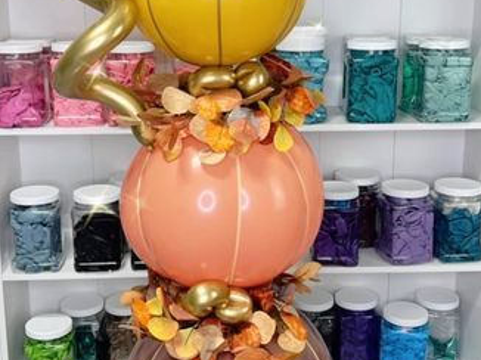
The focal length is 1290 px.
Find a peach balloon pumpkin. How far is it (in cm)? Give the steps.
Position in the image: (223, 211)
Opposite edges: (121, 219), (322, 204)
Apparent size = √((322 - 121)² + (219 - 204)²) = 202 px
True size ≈ 37.6 cm
Depth = focal length × true size / apparent size = 1290 × 37.6 / 202 = 240.1 cm
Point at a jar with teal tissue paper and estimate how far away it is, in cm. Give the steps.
Position in the image: (309, 61)
Opposite edges: (300, 24), (320, 121)
Apparent size = √((320 - 300)² + (121 - 24)²) = 99 px
True size ≈ 25.2 cm
Depth = focal length × true size / apparent size = 1290 × 25.2 / 99 = 328.4 cm
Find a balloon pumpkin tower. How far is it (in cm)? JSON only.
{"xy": [217, 182], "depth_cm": 238.2}
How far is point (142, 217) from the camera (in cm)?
244.4
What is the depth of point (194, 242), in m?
2.391
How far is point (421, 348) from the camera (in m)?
3.517
